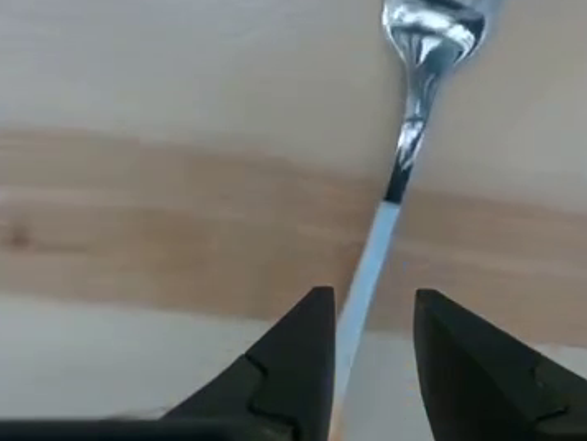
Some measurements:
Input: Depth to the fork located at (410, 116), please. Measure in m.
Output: 0.115 m
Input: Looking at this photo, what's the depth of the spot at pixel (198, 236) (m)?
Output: 0.126 m
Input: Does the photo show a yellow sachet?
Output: no
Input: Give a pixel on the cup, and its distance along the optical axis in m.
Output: not in frame
